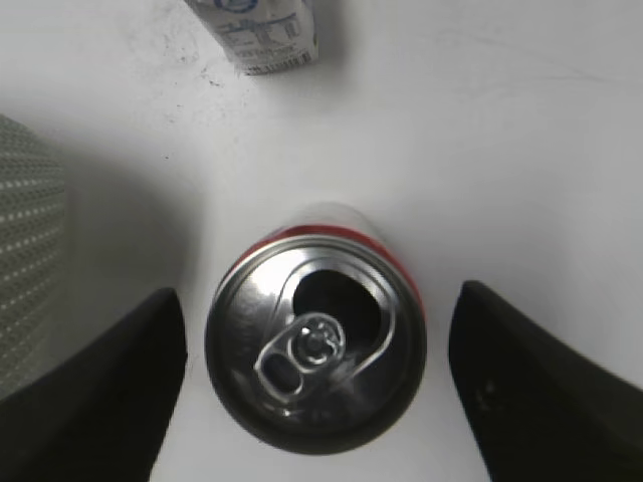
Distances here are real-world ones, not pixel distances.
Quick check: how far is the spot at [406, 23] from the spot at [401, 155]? 6.5 cm
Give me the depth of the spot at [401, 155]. 24.8 cm
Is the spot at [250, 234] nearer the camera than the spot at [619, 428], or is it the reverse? The spot at [619, 428]
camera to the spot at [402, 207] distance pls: 24.9 cm
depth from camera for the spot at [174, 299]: 11.5 cm
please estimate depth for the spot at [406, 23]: 24.7 cm
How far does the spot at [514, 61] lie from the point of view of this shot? 24.5 cm
